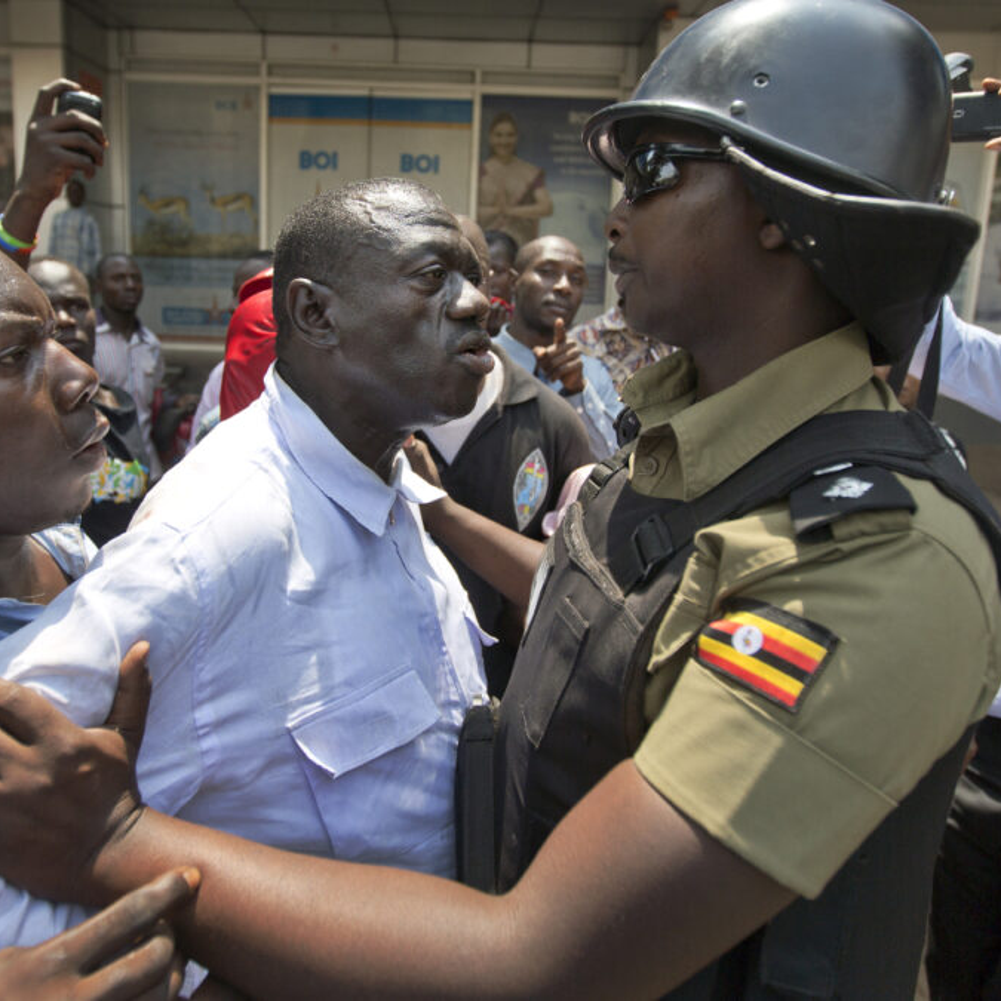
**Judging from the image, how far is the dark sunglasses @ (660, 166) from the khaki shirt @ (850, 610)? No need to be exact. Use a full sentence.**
In the real scene, the dark sunglasses @ (660, 166) and the khaki shirt @ (850, 610) are separated by 37 cm, point to point.

